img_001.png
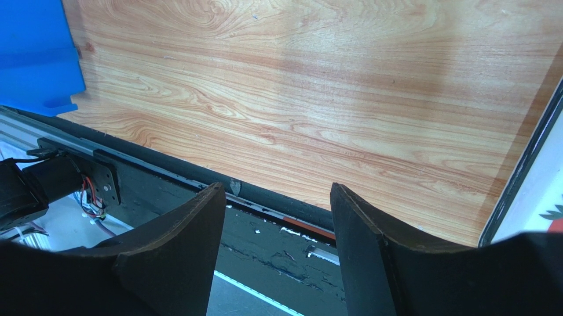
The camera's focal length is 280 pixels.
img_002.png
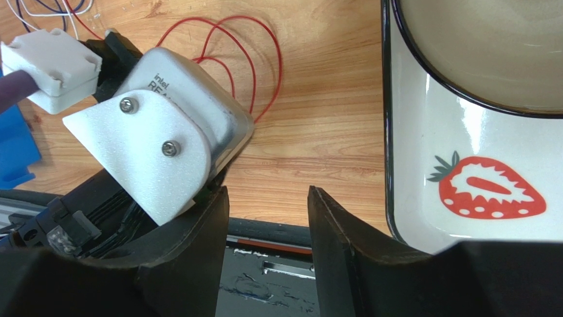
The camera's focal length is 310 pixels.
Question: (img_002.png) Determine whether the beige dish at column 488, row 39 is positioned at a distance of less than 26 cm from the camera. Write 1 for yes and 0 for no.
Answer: 1

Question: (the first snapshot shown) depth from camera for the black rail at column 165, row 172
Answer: 38.7 cm

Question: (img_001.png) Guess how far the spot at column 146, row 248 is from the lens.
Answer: 6.6 cm

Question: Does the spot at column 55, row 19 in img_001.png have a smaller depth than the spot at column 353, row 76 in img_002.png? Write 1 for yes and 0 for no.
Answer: 0

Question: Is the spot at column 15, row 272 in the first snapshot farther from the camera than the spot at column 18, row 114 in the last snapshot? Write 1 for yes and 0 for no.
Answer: 0

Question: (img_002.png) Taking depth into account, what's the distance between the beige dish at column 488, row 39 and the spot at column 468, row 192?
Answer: 10.1 cm

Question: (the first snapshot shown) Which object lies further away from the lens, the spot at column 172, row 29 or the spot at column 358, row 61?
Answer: the spot at column 172, row 29

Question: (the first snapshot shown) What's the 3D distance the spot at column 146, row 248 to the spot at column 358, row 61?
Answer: 18.7 cm

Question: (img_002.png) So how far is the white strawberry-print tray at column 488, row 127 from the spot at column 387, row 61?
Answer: 7.4 cm

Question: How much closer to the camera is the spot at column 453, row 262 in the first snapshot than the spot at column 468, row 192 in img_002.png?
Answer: 17.3 cm

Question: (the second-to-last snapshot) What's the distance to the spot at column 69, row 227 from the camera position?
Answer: 59.1 cm

